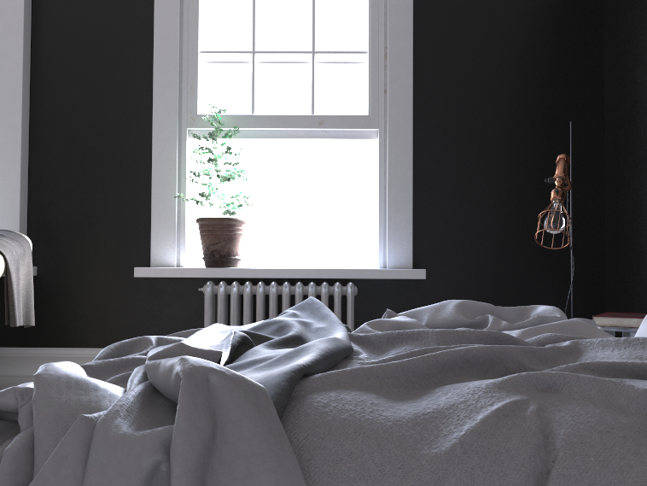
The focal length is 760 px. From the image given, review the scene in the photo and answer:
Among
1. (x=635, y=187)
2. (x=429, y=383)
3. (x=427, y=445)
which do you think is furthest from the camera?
(x=635, y=187)

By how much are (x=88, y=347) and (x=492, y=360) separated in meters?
4.17

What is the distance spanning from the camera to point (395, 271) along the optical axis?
5.14 metres

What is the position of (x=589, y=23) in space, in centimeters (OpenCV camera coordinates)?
(192, -159, 547)

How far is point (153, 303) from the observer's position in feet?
17.9

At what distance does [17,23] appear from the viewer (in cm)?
538

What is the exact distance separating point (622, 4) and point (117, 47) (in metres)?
3.56

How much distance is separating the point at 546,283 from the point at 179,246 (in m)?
2.63

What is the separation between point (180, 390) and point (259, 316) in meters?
3.79

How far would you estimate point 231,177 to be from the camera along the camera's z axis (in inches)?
200

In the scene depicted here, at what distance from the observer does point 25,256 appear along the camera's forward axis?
4410 mm

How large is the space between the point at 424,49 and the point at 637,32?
4.68ft

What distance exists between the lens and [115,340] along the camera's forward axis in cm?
545

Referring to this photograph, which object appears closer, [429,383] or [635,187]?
[429,383]

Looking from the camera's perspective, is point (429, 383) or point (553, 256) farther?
point (553, 256)

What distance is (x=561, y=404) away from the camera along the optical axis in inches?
59.4

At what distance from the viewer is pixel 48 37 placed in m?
5.52

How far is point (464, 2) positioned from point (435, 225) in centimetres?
164

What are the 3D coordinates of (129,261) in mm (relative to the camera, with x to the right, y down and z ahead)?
(-1403, 136, 5466)

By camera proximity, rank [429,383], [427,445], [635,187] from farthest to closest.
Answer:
[635,187] → [429,383] → [427,445]

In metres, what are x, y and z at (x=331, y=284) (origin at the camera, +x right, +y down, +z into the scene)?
(0.06, 0.30, 5.44)

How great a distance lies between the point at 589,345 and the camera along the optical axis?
6.90 feet
